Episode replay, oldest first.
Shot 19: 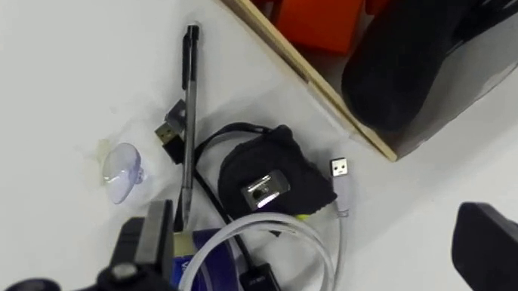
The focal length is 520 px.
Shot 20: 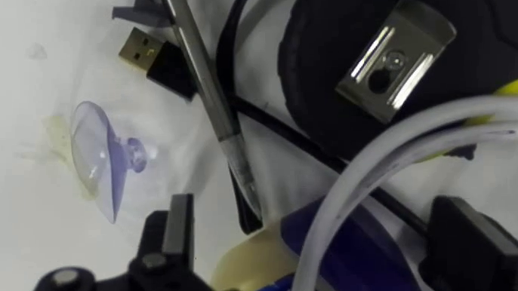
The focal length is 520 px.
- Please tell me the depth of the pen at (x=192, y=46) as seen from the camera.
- 17.4 cm
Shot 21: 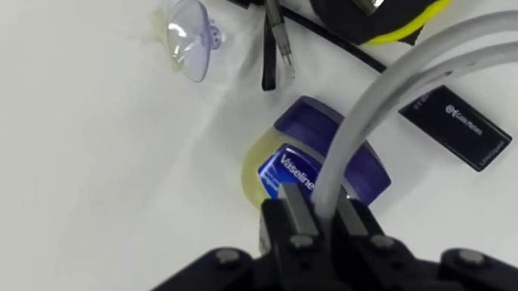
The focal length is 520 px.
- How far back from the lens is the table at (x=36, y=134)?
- 32.1 cm
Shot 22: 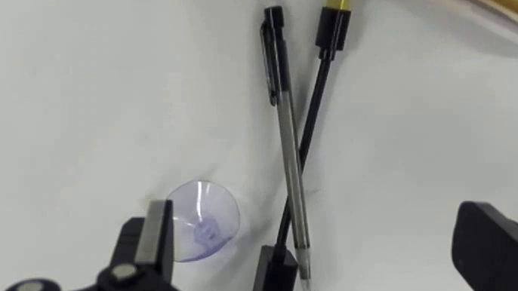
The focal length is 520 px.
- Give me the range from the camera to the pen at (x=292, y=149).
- 26.1 cm
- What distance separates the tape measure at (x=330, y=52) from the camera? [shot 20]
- 15.4 cm
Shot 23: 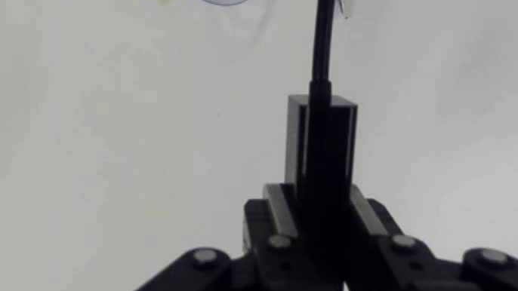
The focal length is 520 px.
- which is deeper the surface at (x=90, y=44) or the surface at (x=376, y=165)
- the surface at (x=376, y=165)
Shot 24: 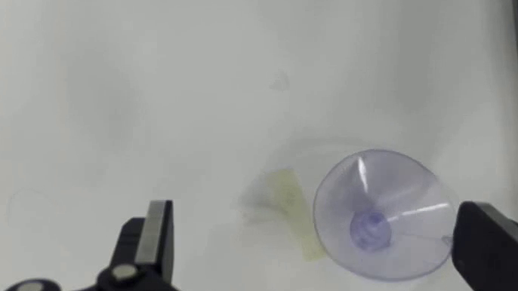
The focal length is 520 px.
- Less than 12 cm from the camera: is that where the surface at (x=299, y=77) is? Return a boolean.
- false
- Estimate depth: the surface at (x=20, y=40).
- 17.0 cm
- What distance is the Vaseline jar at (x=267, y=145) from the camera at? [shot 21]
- 29.6 cm
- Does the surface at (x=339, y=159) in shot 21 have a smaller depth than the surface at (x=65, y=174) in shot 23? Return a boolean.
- true
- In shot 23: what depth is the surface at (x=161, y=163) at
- 29.5 cm
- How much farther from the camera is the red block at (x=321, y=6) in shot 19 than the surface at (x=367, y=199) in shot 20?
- 13.6 cm
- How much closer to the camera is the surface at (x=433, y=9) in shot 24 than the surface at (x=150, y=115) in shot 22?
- 9.4 cm
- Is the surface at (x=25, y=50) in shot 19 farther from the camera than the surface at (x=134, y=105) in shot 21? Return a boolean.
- true
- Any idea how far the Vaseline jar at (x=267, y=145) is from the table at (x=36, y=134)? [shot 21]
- 15.0 cm
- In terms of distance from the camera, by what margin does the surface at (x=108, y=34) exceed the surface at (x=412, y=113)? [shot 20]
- 3.4 cm
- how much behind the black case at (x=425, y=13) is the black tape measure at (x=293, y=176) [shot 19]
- 5.6 cm
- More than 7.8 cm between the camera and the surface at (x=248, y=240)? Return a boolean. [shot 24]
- true
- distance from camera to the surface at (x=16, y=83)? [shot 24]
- 17.5 cm
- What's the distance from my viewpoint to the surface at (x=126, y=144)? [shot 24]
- 18.0 cm
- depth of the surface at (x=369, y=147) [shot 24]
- 17.6 cm
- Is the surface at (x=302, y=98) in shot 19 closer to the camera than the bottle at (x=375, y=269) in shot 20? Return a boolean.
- false
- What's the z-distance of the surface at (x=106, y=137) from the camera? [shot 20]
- 19.7 cm
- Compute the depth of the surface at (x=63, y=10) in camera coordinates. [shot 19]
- 36.4 cm
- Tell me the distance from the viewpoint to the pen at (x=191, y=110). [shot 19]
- 37.8 cm
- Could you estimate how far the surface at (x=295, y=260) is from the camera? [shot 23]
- 11.9 cm
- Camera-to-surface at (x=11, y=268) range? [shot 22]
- 26.8 cm
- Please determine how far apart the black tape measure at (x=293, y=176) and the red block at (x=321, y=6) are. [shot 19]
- 11.7 cm
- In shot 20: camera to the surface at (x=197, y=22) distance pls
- 18.5 cm
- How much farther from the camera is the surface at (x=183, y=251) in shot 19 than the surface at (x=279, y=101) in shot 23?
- 8.6 cm
